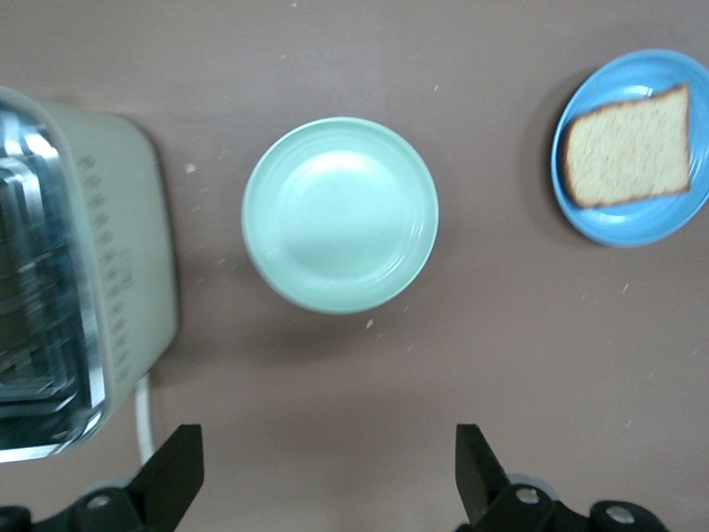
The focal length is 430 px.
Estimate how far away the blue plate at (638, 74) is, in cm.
45.0
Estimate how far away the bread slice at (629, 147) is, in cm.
46.4
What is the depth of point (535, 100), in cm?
45.4
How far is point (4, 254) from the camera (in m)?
0.264
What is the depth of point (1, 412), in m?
0.291
